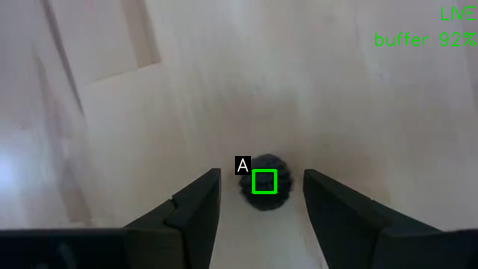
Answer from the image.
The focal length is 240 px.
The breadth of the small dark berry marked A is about 0.02 meters.
